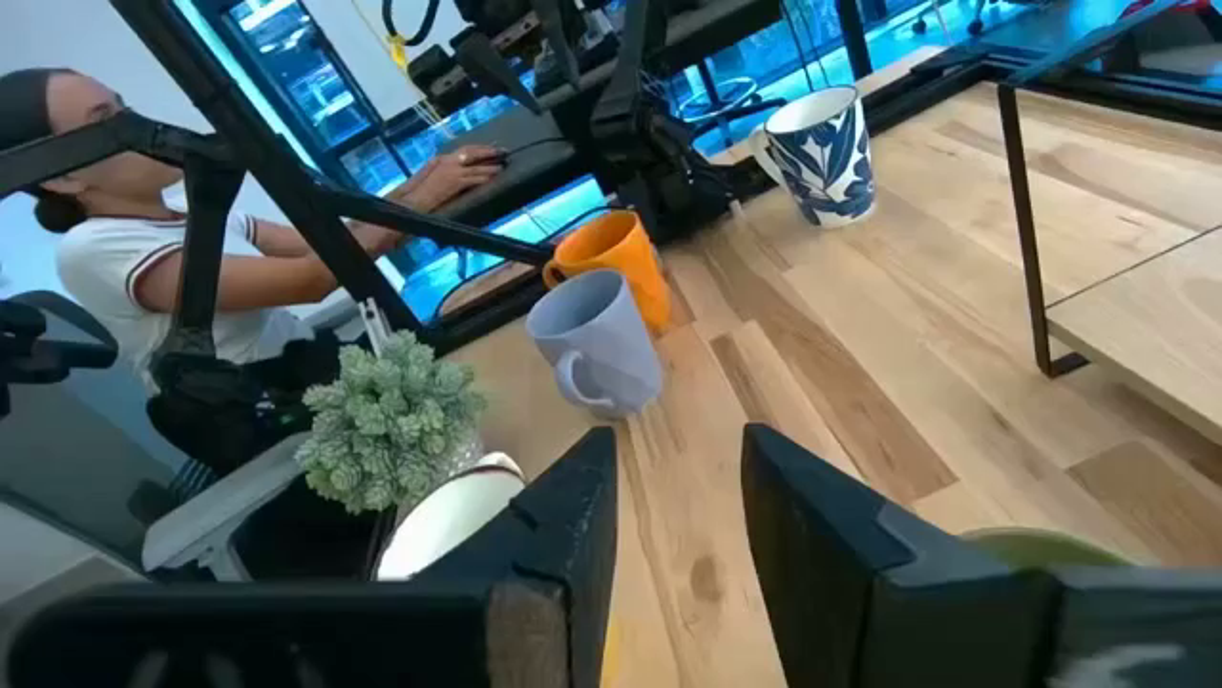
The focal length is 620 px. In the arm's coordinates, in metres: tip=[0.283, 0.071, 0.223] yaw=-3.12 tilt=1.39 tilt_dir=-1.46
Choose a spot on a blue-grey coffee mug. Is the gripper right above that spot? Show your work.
Blue-grey coffee mug: pixel (587, 331)
Spot straight below the gripper: below the image
Offset right in the image ≈ -0.104 m
Offset up in the image ≈ 0.308 m
Image right, in the arm's axes = (cos(yaw), sin(yaw)) = (cos(-3.12), sin(-3.12)) = (-1.000, -0.022)
Image up, in the arm's axes = (-sin(yaw), cos(yaw)) = (0.022, -1.000)
Move = offset right × image right + offset up × image up = -0.104 × (-1.000, -0.022) + 0.308 × (0.022, -1.000) = (0.111, -0.306) m
New position = tip + move = (0.283, 0.071) + (0.111, -0.306) = (0.394, -0.235) m
Distance to move = √(0.111² + (-0.306)²) = 0.326 m
Lined up (within 0.02 m)? 0.326 ≥ 0.02, so no
